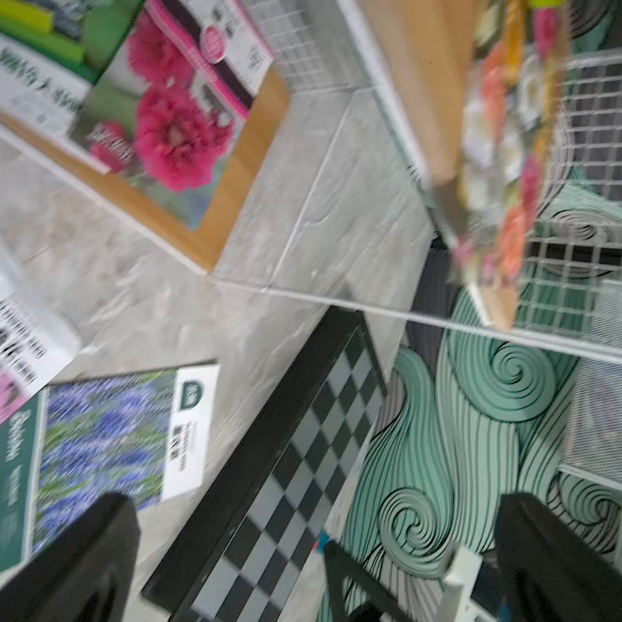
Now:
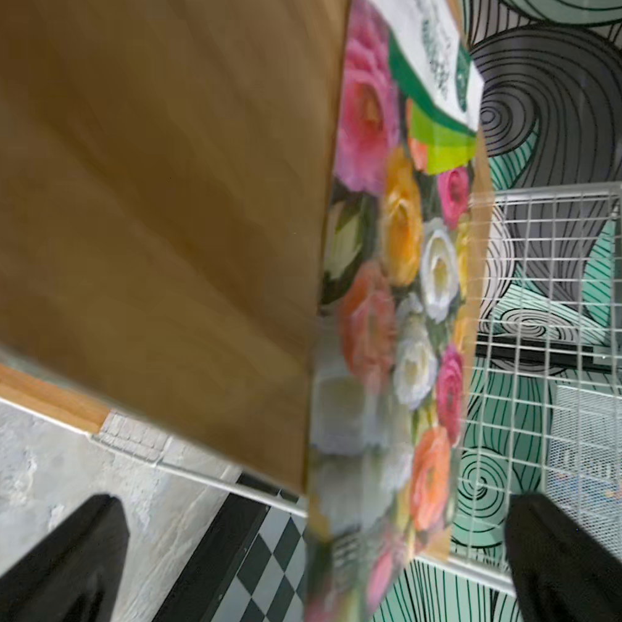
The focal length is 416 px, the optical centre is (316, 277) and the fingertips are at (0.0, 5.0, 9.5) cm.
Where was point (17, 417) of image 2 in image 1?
[156, 250]
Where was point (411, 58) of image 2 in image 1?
out of view
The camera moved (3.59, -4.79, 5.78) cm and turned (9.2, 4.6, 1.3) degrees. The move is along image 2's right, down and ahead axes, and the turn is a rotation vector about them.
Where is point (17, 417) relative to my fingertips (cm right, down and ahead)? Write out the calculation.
In image 1: (156, 250)
Lens distortion: small
Corrected for the turn = (156, 250) rotated by (-9.2, -4.6, -1.3) degrees = (116, 321)
Disparity in x = 116 − 17 = 99 px
Pixels from centre = 116 − 316 = -200 px
Depth = (focal length × move right − pixels from centre × move ahead) / disparity = (416 × 3.59 − (-200) × 5.78) / 99 = (1493.44 − (-1156)) / 99 = 2649.44 / 99 = 26.8 cm
Right of the camera ≈ -19.3 cm
Down from the camera ≈ 8.4 cm
Offset = (right, down, depth) − fingertips = (-19.3, 8.4, 26.8) − (0.0, 5.0, 9.5) = (-19.3, 3.4, 17.3) cm
Between the fingers? no
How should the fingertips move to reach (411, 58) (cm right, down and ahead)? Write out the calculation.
In image 1: out of view, so can't triangulate
Estimated depth ≈ 12.1 cm
Right of the camera ≈ 2.8 cm
Down from the camera ≈ -6.0 cm
Offset = (right, down, depth) − fingertips = (2.8, -6.0, 12.1) − (0.0, 5.0, 9.5) = (2.8, -11.0, 2.6) cm
Between the fingers? no
